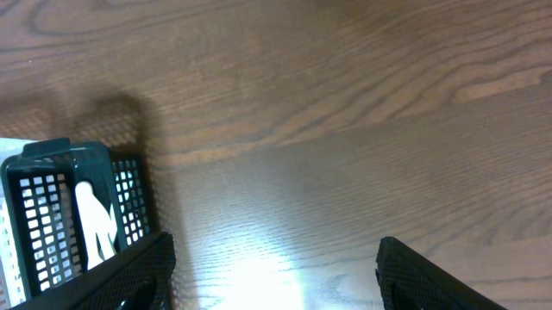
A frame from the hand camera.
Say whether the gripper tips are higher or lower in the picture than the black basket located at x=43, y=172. In the picture, the gripper tips appear lower than the black basket located at x=43, y=172.
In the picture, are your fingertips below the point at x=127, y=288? No.
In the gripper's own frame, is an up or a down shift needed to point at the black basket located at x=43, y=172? Shift down.
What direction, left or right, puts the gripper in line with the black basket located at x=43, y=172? My answer: left.
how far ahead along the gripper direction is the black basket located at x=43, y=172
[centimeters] Close to 22.9 centimeters.
